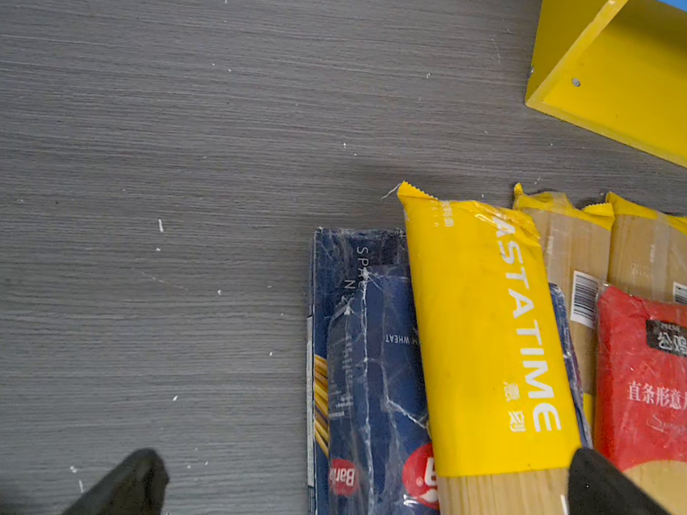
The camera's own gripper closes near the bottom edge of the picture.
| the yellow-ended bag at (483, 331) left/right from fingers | right by 6.8 centimetres |
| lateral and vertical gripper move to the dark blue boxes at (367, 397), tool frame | right by 0.6 centimetres; down by 7.8 centimetres |
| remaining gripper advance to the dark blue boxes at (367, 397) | 9.6 centimetres |
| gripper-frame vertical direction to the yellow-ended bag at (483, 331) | down |
